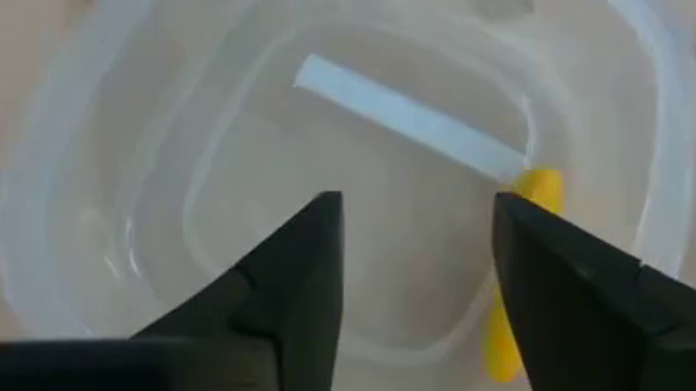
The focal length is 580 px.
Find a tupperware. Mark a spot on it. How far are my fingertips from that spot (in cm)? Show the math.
Where the fingertips would meet: pixel (436, 216), depth ≈ 10.9 cm
Tupperware: pixel (344, 138), depth ≈ 19.7 cm
Forward = object depth - fingertip depth = 19.7 - 10.9 = 8.8 cm
Right of the fingertips ≈ -2.3 cm
Down from the fingertips ≈ -1.2 cm
Distance = √(forward² + right² + down²) = √(8.8² + (-2.3)² + (-1.2)²) = 9.2 cm
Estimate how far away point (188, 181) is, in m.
0.195
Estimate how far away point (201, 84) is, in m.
0.204
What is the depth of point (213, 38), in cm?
20.9
